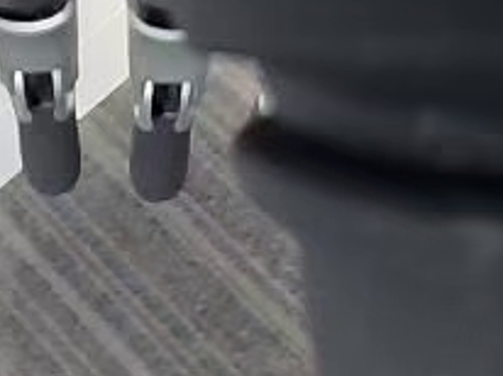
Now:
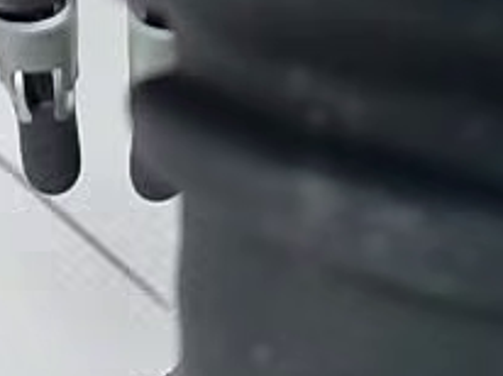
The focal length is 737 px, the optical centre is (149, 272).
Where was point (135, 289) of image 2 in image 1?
out of view
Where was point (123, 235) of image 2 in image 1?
out of view
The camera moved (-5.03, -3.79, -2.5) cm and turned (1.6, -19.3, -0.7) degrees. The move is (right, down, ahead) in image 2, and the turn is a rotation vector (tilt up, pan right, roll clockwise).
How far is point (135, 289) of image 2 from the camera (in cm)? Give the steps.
Same point in image 1: out of view, so can't triangulate
Estimated depth: about 58.6 cm
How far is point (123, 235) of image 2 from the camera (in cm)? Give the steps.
Same point in image 1: out of view, so can't triangulate
Estimated depth: about 53.5 cm
